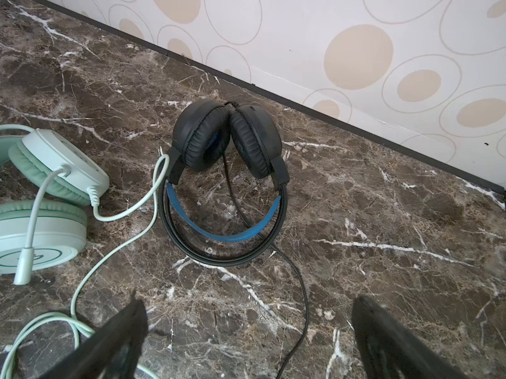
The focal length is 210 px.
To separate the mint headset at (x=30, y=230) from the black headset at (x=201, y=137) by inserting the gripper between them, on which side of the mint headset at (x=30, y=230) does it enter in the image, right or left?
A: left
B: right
B: right

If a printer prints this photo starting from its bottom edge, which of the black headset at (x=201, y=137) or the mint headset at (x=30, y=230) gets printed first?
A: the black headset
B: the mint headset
B: the mint headset

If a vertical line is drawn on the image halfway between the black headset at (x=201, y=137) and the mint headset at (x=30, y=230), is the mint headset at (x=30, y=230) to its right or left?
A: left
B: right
A: left

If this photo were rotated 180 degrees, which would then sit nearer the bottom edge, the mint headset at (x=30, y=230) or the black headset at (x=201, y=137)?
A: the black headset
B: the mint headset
A: the black headset

